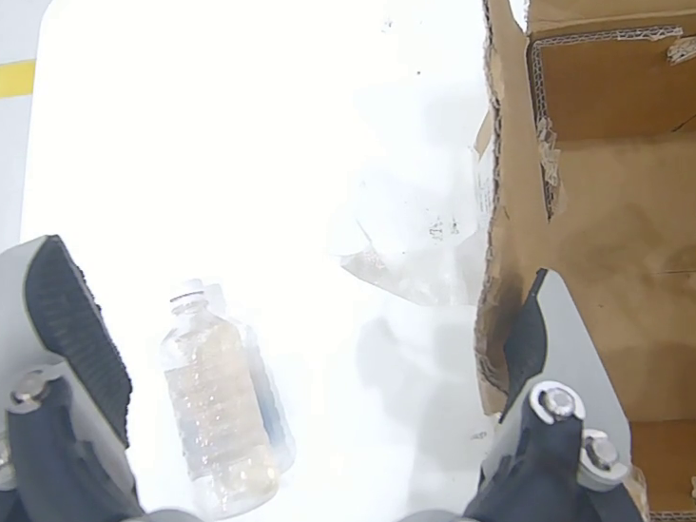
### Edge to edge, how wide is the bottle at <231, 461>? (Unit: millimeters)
66 millimeters

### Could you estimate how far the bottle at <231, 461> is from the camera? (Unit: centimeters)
36.3 centimeters

